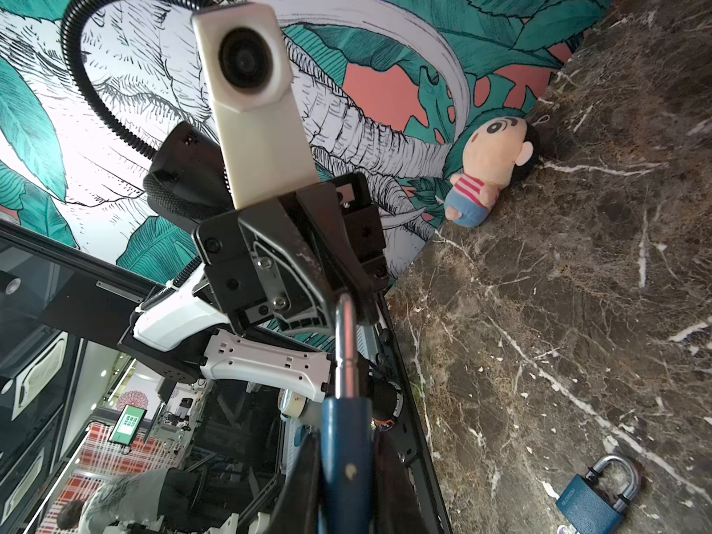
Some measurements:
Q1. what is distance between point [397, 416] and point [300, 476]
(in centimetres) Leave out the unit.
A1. 49

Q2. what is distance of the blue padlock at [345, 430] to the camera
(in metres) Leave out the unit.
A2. 0.07

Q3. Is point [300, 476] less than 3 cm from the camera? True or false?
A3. False

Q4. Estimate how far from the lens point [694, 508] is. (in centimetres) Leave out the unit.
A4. 22

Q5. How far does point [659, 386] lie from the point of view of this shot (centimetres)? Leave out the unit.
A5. 27

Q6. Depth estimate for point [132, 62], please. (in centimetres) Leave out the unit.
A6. 51

